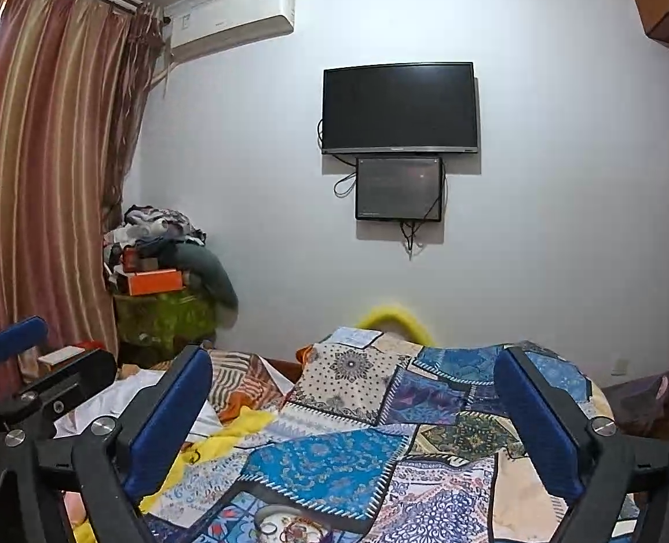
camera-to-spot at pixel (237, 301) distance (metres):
2.0
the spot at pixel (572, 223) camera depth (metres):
1.4
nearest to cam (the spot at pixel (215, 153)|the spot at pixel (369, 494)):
spot at pixel (369, 494)
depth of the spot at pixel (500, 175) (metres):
1.5
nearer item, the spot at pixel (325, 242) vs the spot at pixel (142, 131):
spot at pixel (325, 242)
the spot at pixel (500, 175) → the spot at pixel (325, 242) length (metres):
0.9
